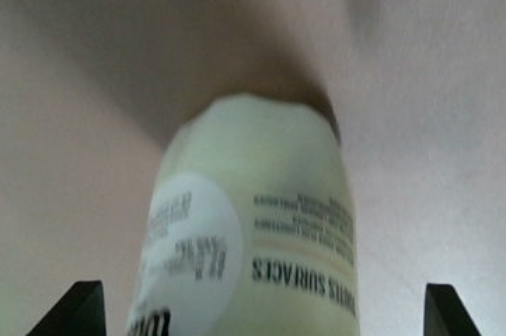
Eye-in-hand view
[request] To point my fingers straight at the labelled can near column 245, row 271, up or down in my image?
[reply] up
[request] The labelled can near column 245, row 271 is how far from the camera (mm)? Number only.
[reply] 144
[request] L/R offset to the labelled can near column 245, row 271 from the tips (mm)? Number only. Positive means right.
[reply] -4
